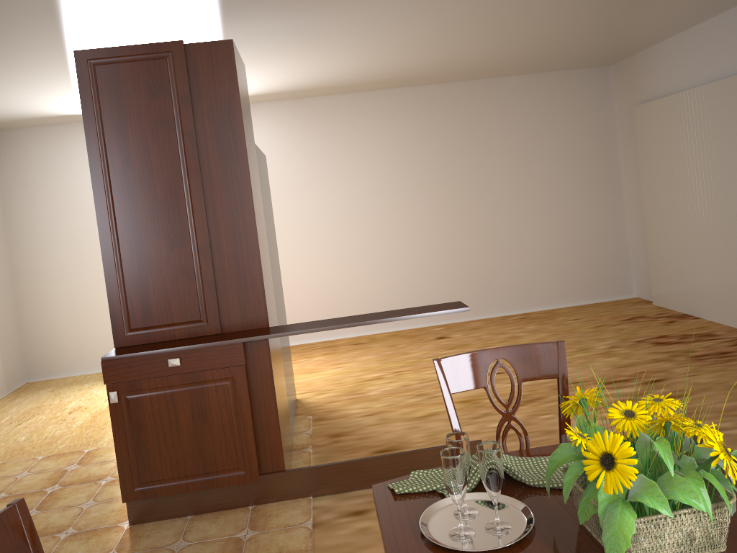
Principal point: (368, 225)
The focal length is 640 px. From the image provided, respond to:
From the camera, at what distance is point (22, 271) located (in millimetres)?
6190

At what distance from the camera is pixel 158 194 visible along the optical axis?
2996 millimetres

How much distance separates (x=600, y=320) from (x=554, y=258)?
97 cm

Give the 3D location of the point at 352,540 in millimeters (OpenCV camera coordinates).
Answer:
(-66, 1274, 2576)

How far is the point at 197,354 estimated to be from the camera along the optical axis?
287 cm

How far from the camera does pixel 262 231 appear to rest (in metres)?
3.36

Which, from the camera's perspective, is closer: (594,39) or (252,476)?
(252,476)

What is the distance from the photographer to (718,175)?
503 centimetres

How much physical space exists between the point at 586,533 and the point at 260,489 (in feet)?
7.27

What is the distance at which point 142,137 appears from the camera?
2981 millimetres

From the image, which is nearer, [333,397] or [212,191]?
[212,191]

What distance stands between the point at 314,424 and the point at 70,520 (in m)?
1.46

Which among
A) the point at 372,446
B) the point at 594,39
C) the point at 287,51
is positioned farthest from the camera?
the point at 594,39

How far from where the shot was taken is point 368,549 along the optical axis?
2.50m

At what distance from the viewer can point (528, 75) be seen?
659 centimetres

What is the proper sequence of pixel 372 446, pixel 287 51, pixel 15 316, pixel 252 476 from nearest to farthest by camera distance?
pixel 252 476, pixel 372 446, pixel 287 51, pixel 15 316

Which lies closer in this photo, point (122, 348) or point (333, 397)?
point (122, 348)

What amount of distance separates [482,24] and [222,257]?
247 cm

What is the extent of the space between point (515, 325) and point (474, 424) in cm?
256

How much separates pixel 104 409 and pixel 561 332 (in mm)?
3838

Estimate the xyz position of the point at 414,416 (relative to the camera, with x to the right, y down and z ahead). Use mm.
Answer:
(282, 1178, 3926)

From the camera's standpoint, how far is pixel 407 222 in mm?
6515

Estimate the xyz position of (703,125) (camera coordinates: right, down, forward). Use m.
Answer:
(2.71, -0.81, 5.15)
